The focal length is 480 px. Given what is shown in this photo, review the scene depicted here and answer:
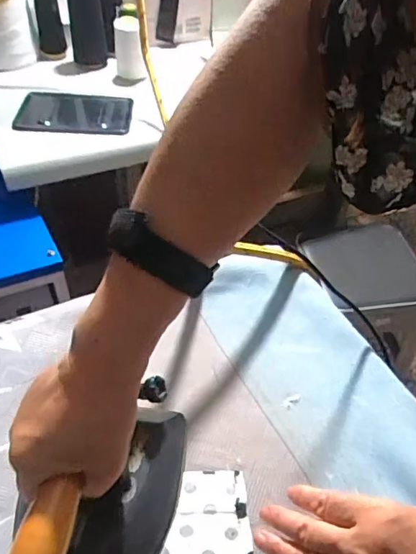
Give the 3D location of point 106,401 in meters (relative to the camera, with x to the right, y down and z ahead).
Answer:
(-0.063, 0.080, 0.294)

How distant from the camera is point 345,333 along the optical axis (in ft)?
1.720

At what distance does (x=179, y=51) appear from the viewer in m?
1.310

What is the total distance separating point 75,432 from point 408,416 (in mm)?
320

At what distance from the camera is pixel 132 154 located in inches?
37.22

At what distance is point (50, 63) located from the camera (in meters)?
1.166

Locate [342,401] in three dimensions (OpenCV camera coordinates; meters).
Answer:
(0.134, 0.128, 0.463)

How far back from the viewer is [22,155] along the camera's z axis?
903mm

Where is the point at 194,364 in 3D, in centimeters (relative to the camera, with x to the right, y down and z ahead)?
(-1.4, 9.9, 51.1)

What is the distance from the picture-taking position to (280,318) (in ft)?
1.769

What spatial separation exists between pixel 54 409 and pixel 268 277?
33.5cm

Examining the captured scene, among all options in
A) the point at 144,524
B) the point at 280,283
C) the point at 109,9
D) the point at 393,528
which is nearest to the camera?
the point at 393,528

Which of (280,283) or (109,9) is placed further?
(109,9)

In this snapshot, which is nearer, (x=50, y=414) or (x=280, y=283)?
(x=50, y=414)

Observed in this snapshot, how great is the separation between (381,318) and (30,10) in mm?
991

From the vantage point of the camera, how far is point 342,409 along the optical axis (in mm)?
457

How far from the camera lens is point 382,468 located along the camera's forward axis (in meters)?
0.409

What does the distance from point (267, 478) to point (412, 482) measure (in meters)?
0.127

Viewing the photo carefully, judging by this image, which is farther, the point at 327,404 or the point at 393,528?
the point at 327,404

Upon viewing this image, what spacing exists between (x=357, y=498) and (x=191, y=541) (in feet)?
0.488

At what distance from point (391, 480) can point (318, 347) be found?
0.157m

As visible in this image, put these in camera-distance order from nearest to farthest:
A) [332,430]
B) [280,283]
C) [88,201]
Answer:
[332,430] < [280,283] < [88,201]

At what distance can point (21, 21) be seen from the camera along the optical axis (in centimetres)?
110.8
